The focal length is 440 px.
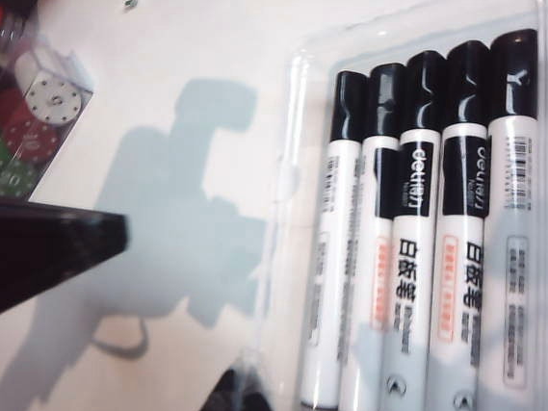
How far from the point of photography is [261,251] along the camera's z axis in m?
0.219

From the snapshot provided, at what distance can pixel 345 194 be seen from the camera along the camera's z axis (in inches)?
6.95

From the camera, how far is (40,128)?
36.5cm

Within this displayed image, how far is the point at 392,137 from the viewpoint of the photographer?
0.170m

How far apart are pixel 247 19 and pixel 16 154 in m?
0.229

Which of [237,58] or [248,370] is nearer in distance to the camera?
[248,370]

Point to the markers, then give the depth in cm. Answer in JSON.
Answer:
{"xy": [406, 255], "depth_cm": 15.5}

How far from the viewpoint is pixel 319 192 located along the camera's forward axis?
0.206 meters

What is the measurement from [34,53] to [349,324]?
346 millimetres

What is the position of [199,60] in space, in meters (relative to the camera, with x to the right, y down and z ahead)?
(-0.049, -0.096, 0.291)

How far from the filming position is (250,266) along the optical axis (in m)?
0.221

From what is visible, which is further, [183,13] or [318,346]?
[183,13]

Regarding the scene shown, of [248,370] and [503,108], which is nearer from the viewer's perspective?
[503,108]

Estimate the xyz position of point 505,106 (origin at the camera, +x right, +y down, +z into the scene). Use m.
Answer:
(0.077, -0.033, 0.145)

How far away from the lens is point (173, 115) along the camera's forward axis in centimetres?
29.4

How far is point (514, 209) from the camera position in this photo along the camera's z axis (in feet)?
0.449

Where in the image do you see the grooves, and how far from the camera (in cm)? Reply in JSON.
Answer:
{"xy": [286, 226], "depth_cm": 21.3}

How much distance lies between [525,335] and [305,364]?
79 mm

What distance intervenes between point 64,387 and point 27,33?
15.07 inches
